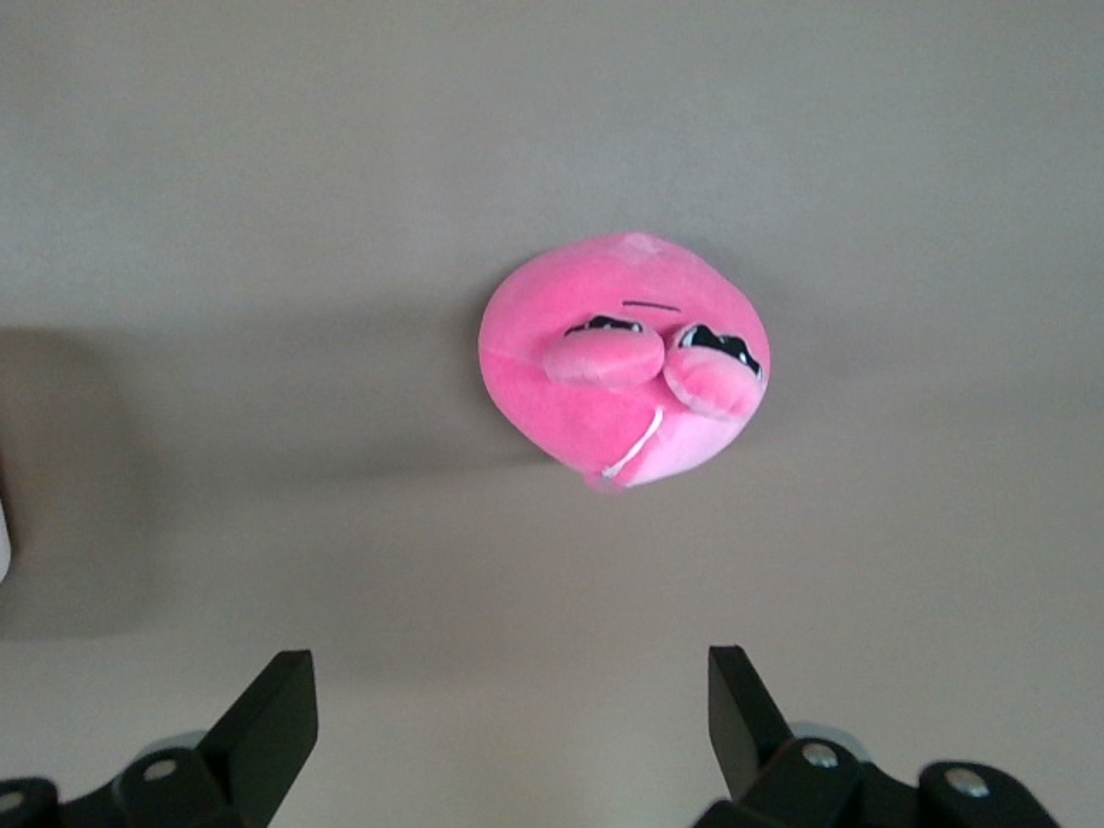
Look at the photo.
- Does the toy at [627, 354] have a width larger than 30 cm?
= No
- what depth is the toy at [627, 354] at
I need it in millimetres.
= 322
